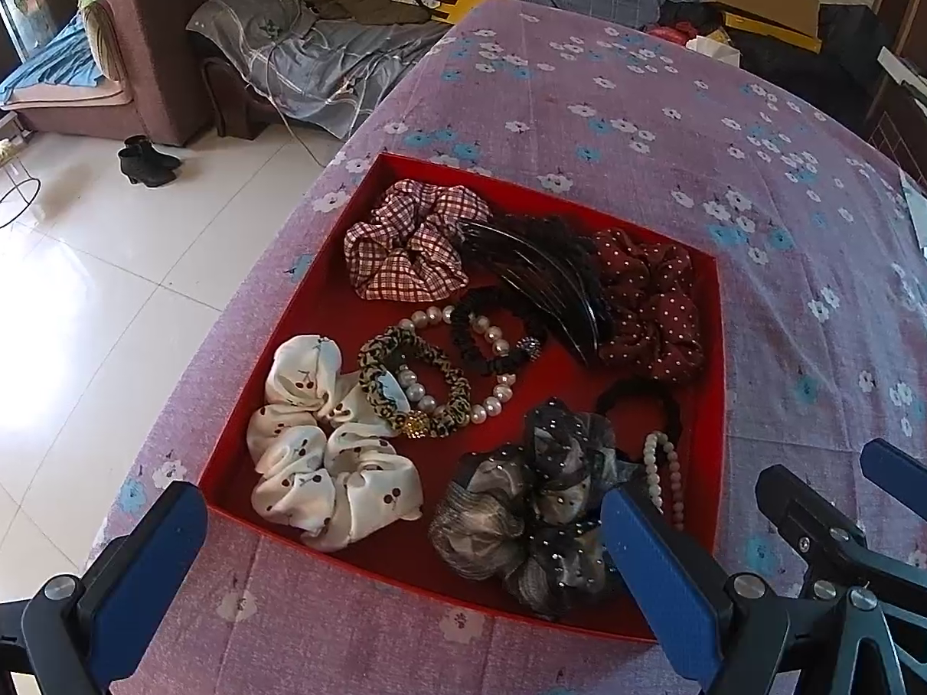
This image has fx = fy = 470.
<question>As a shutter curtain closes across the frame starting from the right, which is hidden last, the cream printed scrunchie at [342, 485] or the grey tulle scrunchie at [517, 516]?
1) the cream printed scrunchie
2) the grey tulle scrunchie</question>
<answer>1) the cream printed scrunchie</answer>
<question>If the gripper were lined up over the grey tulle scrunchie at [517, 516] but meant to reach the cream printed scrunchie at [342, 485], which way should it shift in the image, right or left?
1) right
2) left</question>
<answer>2) left</answer>
